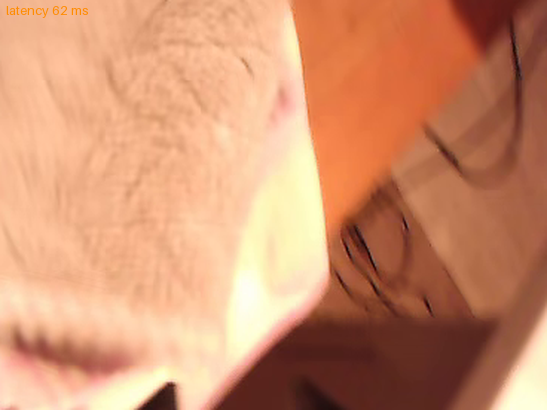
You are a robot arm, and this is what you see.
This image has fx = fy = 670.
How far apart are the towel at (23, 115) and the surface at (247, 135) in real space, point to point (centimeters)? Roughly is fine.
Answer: 8 centimetres.
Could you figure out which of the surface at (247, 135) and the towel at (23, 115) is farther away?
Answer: The surface at (247, 135).
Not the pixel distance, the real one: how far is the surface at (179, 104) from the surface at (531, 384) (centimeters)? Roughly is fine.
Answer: 21 centimetres.
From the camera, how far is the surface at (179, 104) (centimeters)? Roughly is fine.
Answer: 22 centimetres.
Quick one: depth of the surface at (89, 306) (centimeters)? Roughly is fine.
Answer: 19 centimetres.
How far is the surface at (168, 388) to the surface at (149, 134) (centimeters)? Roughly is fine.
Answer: 11 centimetres.
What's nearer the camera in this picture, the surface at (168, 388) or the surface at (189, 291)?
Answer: The surface at (168, 388).
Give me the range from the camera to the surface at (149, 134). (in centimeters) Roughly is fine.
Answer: 21 centimetres.
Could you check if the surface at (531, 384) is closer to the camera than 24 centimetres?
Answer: Nope.
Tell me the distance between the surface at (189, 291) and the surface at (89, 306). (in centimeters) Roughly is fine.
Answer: 4 centimetres.
